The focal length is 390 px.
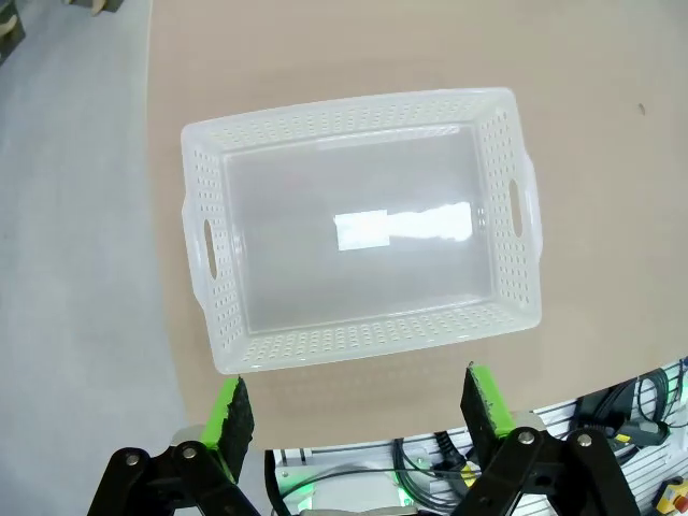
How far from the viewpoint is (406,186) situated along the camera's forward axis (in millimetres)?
379

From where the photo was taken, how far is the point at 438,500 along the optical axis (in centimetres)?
53.7

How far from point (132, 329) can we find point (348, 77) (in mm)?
1161

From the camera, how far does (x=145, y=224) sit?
3.780 feet

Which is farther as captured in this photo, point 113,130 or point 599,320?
point 113,130

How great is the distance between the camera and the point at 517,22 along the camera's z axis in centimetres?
36.5

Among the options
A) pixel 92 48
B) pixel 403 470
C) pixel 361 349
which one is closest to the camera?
pixel 361 349

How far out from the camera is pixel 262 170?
0.375 meters

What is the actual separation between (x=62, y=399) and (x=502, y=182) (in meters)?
1.646

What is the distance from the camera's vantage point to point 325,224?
0.380 m

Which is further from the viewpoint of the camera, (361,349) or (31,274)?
(31,274)

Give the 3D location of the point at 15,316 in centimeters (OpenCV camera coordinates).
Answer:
(-133.4, 22.0, 116.2)

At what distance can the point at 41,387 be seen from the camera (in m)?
1.185

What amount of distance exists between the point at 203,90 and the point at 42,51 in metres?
1.505

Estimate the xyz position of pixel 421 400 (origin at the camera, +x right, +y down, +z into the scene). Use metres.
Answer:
(0.085, 0.150, 0.398)

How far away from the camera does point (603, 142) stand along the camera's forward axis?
0.379m

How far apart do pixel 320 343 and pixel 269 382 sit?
88 mm

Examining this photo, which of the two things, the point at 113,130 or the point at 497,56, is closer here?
the point at 497,56

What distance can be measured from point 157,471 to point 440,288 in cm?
33.3

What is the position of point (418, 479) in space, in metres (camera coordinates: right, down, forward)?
(0.118, 0.341, 0.536)

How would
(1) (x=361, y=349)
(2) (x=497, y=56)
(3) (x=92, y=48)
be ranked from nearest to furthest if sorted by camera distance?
(1) (x=361, y=349) → (2) (x=497, y=56) → (3) (x=92, y=48)

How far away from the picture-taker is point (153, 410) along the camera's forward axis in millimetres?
1197

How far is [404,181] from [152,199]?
0.865 ft
